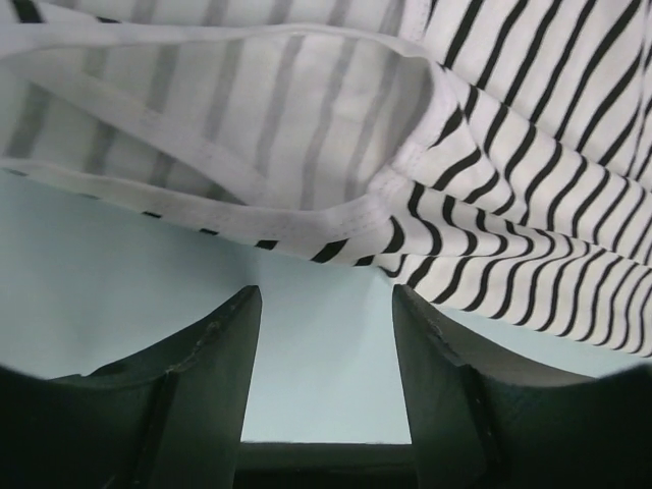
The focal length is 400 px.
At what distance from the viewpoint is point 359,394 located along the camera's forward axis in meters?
0.179

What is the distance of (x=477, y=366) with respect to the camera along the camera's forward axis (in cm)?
7.6

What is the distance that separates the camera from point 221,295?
5.73 inches

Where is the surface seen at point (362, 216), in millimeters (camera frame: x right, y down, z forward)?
(12, -7, 136)

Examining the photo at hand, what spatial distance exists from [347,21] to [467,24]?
0.159 ft

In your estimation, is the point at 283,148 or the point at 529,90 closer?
the point at 283,148

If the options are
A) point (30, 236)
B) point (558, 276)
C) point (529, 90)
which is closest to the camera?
point (30, 236)

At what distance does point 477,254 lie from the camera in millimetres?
160

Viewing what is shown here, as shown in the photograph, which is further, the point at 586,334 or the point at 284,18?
the point at 586,334

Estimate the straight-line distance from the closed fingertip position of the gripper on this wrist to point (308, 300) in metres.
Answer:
0.011

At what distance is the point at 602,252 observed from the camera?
21.1 cm

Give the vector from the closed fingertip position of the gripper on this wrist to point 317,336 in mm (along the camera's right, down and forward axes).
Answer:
(-2, 23, 13)

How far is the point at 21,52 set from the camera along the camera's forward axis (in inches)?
4.00

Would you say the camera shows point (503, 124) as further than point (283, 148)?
Yes

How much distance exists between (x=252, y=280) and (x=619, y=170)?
0.190 meters

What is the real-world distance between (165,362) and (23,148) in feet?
0.245

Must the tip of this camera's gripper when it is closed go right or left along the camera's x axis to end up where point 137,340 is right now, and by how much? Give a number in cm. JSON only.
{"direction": "left", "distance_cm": 6.3}

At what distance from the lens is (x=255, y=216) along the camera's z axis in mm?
131

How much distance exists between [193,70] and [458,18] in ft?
0.323

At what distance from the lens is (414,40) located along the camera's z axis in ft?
0.475

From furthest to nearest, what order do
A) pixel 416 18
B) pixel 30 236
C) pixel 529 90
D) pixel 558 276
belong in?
pixel 558 276 → pixel 529 90 → pixel 416 18 → pixel 30 236

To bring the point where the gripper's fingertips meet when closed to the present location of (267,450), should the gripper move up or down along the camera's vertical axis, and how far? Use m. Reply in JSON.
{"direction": "down", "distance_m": 0.076}

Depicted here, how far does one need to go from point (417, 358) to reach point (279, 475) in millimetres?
111

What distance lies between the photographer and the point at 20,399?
4.0 cm

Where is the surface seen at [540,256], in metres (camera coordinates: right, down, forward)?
(0.098, 0.010, 0.183)

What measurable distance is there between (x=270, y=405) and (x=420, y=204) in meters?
0.103

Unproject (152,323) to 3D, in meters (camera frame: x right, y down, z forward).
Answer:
(-0.060, 0.030, 0.137)
